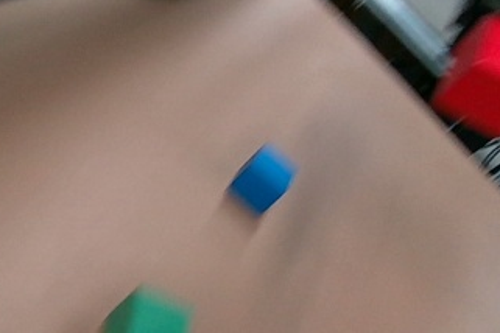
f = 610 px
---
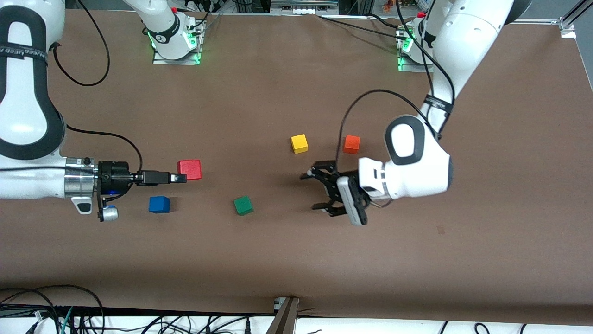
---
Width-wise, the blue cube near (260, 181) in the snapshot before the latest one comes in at 5.3 centimeters.
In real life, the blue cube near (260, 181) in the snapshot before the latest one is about 7.5 centimeters long.
